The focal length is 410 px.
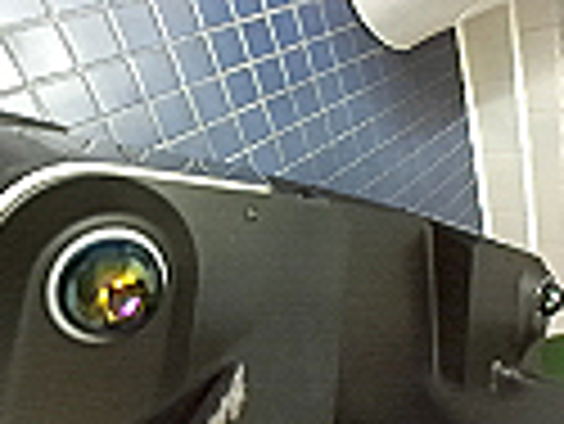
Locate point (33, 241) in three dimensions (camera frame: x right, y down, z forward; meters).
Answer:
(-0.110, 0.013, 0.180)

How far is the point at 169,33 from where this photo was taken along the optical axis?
1.599ft

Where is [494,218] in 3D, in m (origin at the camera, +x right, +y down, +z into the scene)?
(0.488, 0.016, 0.921)

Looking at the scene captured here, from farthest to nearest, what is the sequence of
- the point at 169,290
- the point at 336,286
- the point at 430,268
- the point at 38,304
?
the point at 430,268 → the point at 336,286 → the point at 169,290 → the point at 38,304

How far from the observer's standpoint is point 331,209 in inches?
11.49

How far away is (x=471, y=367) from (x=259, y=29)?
1.616ft

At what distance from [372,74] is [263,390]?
58.4 cm

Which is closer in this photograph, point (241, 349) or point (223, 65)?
point (241, 349)

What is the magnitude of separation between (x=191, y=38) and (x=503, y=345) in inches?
20.54

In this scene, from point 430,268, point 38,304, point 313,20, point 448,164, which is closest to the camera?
point 38,304

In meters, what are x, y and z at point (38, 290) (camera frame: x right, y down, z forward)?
(-0.107, 0.035, 0.178)

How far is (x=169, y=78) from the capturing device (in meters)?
0.492

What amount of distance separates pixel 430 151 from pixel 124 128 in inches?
23.31

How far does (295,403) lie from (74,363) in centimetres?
14.5

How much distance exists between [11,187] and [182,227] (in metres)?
0.080

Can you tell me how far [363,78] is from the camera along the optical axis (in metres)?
0.679

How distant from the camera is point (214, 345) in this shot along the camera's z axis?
0.759ft

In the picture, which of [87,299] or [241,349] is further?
[241,349]

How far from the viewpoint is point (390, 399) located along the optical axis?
372mm

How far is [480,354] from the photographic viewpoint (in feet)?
1.400

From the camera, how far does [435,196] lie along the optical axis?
836 millimetres

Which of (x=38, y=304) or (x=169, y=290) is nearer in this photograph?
(x=38, y=304)

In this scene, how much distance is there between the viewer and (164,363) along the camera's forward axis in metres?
0.211
